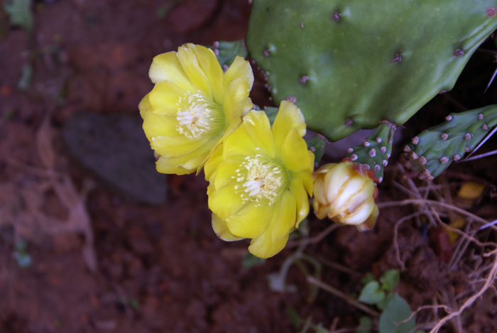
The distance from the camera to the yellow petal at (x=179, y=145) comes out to 0.291m.
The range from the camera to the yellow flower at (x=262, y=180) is 0.274m.
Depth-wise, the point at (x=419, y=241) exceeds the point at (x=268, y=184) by 0.075m.
